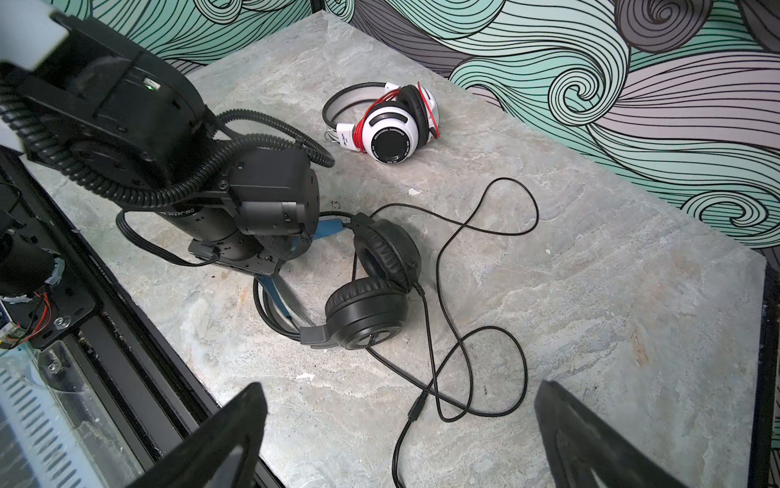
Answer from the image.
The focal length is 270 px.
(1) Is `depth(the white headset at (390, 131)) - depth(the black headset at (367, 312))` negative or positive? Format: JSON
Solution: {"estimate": "positive"}
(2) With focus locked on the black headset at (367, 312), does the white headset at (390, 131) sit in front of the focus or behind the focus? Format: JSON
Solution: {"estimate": "behind the focus"}
